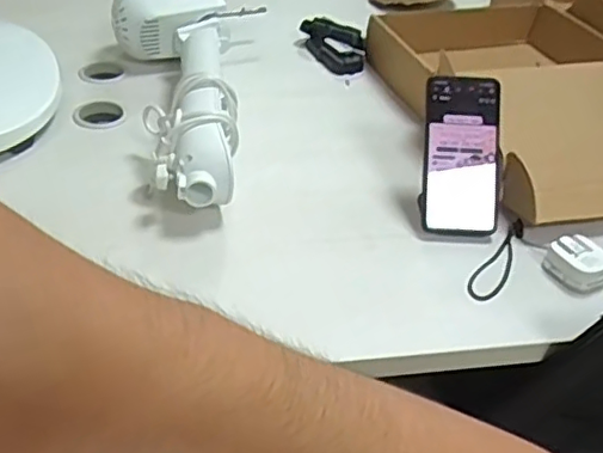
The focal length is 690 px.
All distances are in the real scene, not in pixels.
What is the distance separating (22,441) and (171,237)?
21.72 inches

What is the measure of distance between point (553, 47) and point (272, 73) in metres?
0.44

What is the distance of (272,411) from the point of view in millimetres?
199

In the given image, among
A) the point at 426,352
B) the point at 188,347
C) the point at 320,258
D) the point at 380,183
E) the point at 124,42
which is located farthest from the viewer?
the point at 124,42

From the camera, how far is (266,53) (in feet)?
3.54

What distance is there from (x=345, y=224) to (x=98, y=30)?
59.4 centimetres

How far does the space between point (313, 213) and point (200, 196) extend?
0.430 ft

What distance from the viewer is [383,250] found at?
70.0 cm

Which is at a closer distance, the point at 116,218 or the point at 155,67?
the point at 116,218

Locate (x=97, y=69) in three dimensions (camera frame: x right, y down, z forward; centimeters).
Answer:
(-29.1, -22.3, 97.3)

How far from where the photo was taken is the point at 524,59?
1128 mm

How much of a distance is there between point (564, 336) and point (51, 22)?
910 millimetres

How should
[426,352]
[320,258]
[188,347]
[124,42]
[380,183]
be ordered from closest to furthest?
[188,347] < [426,352] < [320,258] < [380,183] < [124,42]

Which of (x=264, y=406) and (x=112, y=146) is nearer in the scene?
(x=264, y=406)

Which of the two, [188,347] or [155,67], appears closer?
[188,347]

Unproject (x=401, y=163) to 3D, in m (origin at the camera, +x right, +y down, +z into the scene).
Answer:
(0.118, -0.075, 0.822)

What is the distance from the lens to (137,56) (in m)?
0.96

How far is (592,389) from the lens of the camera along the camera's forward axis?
0.65 metres

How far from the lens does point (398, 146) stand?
85.4 cm

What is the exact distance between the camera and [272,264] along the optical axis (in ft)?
2.22

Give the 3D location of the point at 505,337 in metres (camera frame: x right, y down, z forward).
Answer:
(0.180, 0.098, 0.619)

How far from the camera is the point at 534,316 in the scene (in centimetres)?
64.6

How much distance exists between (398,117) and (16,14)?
0.68m
